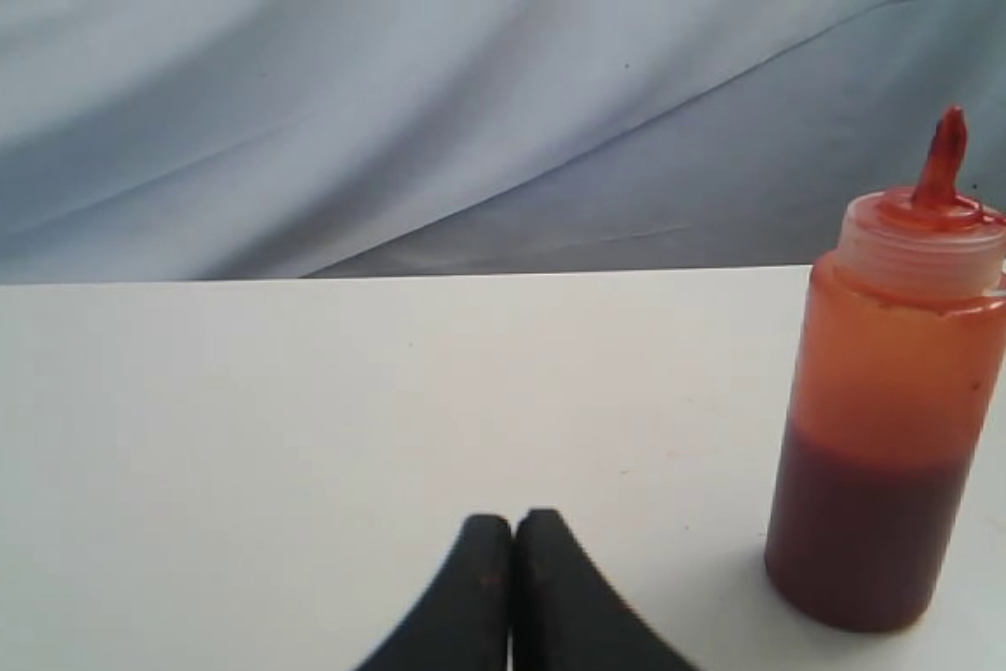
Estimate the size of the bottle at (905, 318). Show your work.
Physical span ≈ 20.4 cm
Edge pixels: (816, 619), (964, 123)
Apparent span = √((964 − 816)² + (619 − 123)²) = 518 px
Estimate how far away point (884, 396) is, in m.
0.31
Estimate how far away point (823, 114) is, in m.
1.12
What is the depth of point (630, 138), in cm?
110.5
